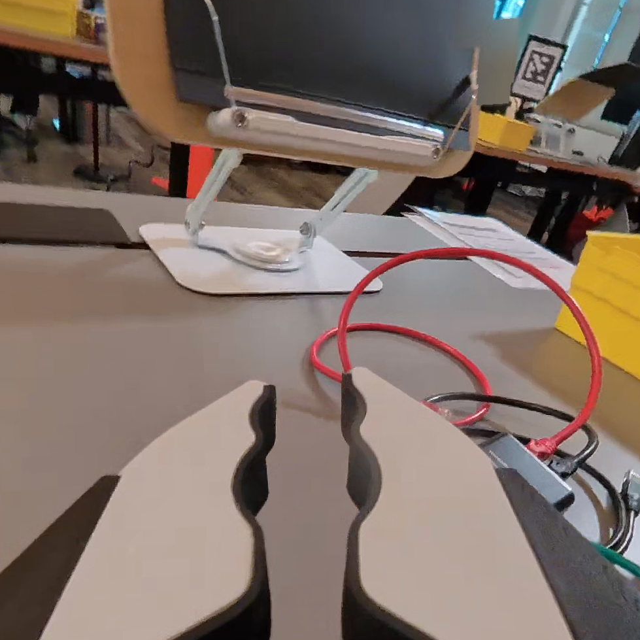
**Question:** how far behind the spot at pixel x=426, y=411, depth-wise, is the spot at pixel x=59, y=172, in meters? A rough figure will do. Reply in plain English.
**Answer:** Depth-wise, the spot at pixel x=59, y=172 exceeds the spot at pixel x=426, y=411 by 3.10 m.

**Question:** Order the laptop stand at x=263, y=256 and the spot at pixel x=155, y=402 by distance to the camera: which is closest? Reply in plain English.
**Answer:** In this photo, of the laptop stand at x=263, y=256 and the spot at pixel x=155, y=402, the one closer to the camera is the spot at pixel x=155, y=402.

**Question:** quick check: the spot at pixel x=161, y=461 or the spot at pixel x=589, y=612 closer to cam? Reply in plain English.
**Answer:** Depth-wise, of the spot at pixel x=161, y=461 and the spot at pixel x=589, y=612, the nearer is the spot at pixel x=589, y=612.

